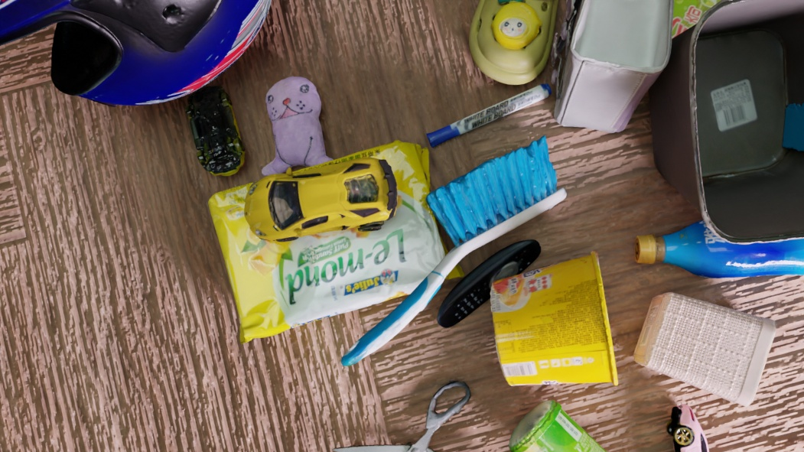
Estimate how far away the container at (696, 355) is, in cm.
72.3
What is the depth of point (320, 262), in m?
0.71
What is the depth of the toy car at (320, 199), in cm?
68.8
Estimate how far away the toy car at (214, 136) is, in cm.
76.6
